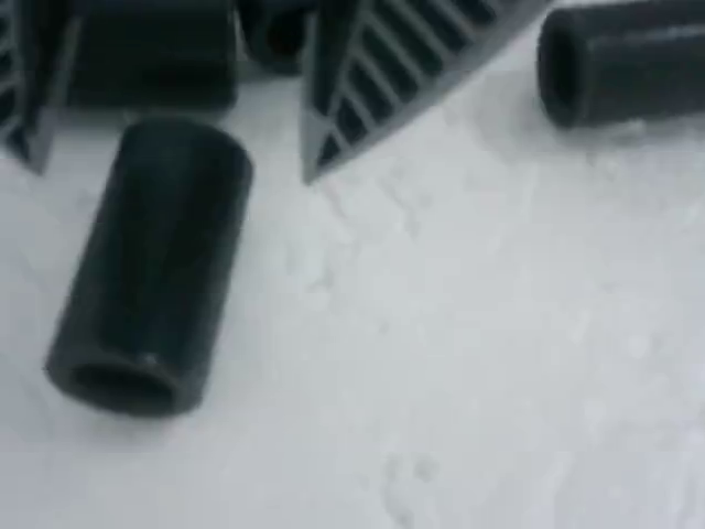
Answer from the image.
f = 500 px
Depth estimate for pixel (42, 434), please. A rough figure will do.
The distance between the lens and pixel (42, 434) is 18 centimetres.
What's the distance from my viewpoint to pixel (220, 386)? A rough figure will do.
The estimated depth of pixel (220, 386) from the camera is 17 centimetres.
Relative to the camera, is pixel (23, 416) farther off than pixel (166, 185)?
Yep
